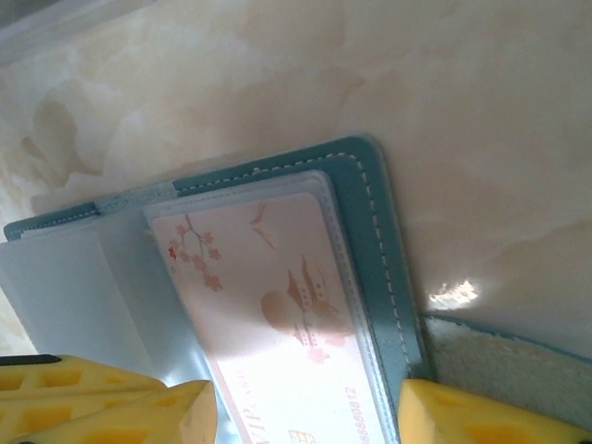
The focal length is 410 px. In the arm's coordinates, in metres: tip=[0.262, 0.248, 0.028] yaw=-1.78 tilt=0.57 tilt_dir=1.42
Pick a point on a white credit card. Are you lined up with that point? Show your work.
White credit card: pixel (259, 282)
Where the gripper would land: (332, 368)
Gap right in the image ≈ -0.020 m
Gap up in the image ≈ 0.019 m
Image right, in the arm's axes = (cos(yaw), sin(yaw)) = (cos(-1.78), sin(-1.78)) = (-0.208, -0.978)
Image up, in the arm's axes = (-sin(yaw), cos(yaw)) = (0.978, -0.208)
Move = gap right · image right + gap up · image up = -0.020 · (-0.208, -0.978) + 0.019 · (0.978, -0.208) = (0.023, 0.016) m
Target = tip + move = (0.262, 0.248) + (0.023, 0.016) = (0.285, 0.264) m
Distance to move = √(0.023² + 0.016²) = 0.028 m
Lined up (within 0.02 m)? 0.028 ≥ 0.02, so no
